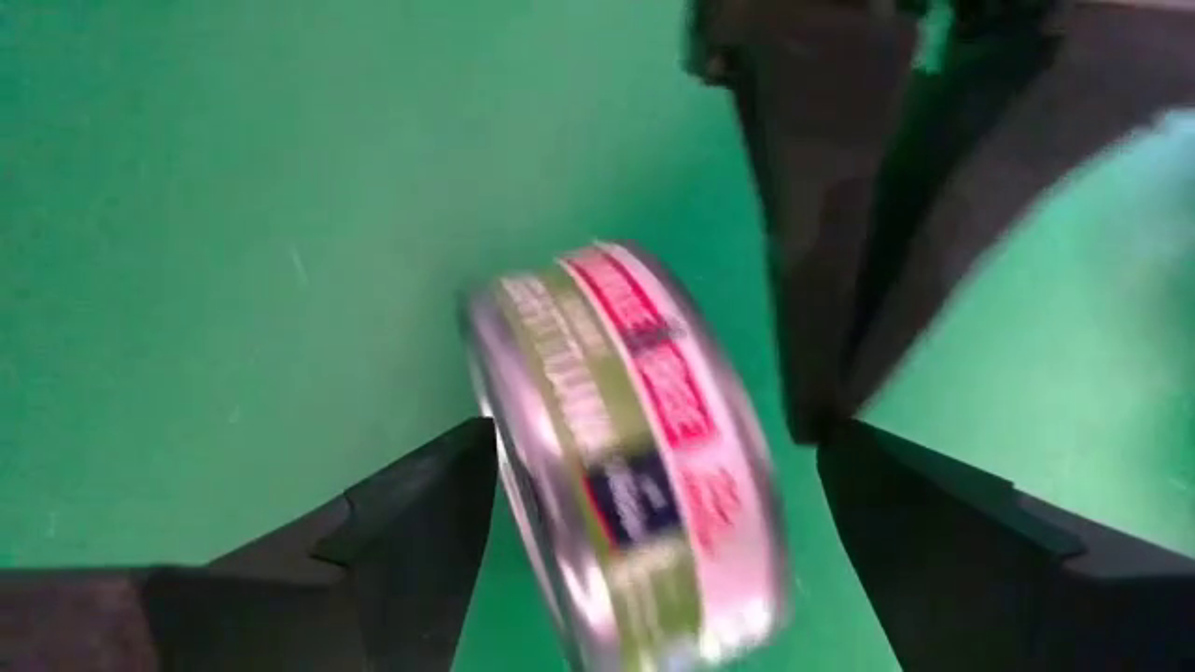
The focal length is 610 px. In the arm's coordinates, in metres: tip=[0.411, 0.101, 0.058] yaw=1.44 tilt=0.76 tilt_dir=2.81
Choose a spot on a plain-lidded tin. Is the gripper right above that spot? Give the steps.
Plain-lidded tin: at (632, 448)
Going straight down, the gripper lands at: (666, 441)
Offset right in the image ≈ -0.010 m
Offset up in the image ≈ -0.005 m
Image right, in the arm's axes = (cos(yaw), sin(yaw)) = (cos(1.44), sin(1.44)) = (0.130, 0.991)
Image up, in the arm's axes = (-sin(yaw), cos(yaw)) = (-0.991, 0.130)
Move = offset right × image right + offset up × image up = -0.010 × (0.130, 0.991) + (-0.005) × (-0.991, 0.130) = (0.004, -0.011) m
Target = tip + move = (0.411, 0.101) + (0.004, -0.011) = (0.415, 0.090) m
Length of the move = √(0.004² + (-0.011)²) = 0.012 m
Lined up (within 0.02 m)? 0.012 < 0.02, so yes
